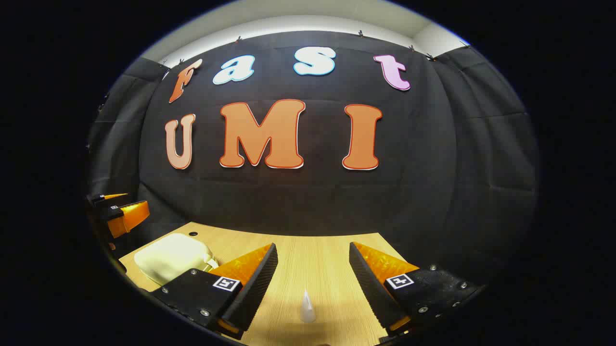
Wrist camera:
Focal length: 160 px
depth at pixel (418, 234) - 0.629 meters.
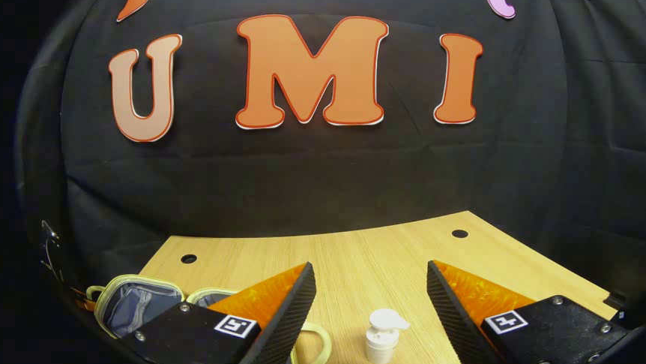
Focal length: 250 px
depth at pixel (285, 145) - 0.589 meters.
